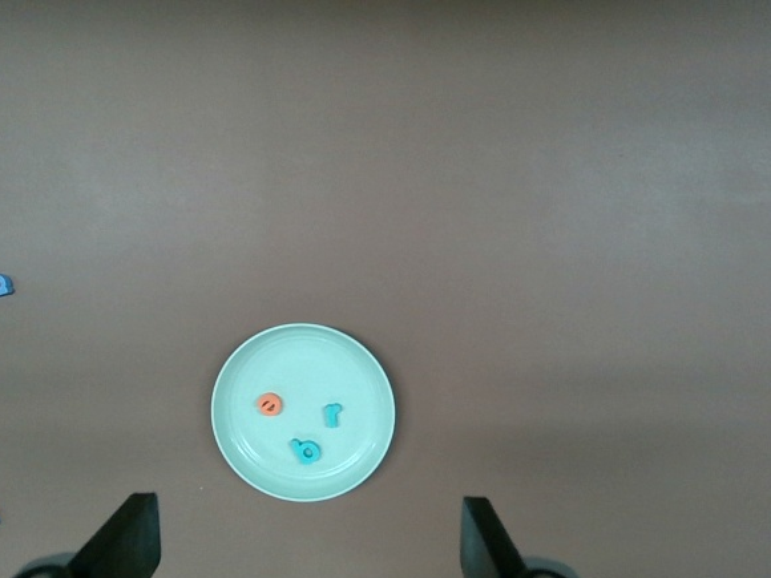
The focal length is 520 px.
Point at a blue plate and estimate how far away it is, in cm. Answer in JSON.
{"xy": [321, 445], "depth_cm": 57.4}
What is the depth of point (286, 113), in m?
0.54
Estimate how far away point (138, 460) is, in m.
0.59
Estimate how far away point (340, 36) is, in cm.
52.8
